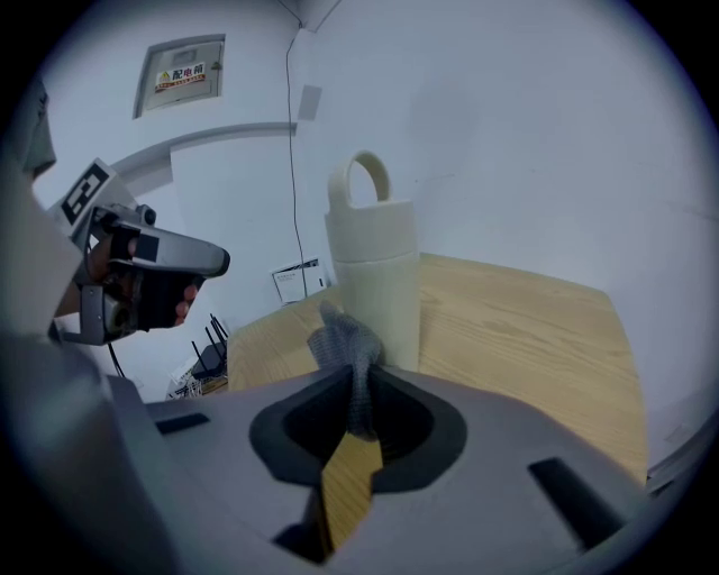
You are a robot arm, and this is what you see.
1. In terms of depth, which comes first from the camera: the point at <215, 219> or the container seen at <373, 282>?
I'd say the container seen at <373, 282>.
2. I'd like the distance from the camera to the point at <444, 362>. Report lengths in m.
The camera is 0.178 m from the point at <444, 362>.
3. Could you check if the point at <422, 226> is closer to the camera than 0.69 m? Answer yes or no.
Yes.
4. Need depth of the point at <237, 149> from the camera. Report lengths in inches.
I'd say 24.1 in.
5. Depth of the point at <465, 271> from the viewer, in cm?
Approximately 38.4 cm.
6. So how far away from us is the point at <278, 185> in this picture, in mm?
Looks like 796 mm.
